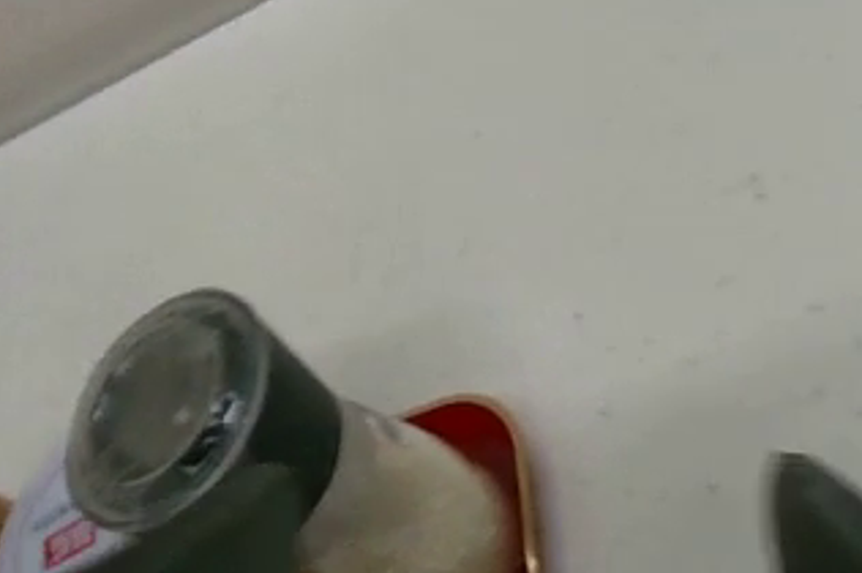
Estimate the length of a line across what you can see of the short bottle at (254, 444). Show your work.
Actual size ≈ 13.0 cm
Edge pixels: (90, 380), (512, 545)
Size in pixels = √((512 - 90)² + (545 - 380)²) = 453 px
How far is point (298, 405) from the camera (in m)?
0.256
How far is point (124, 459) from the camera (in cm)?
25.0
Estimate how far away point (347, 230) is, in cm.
45.9
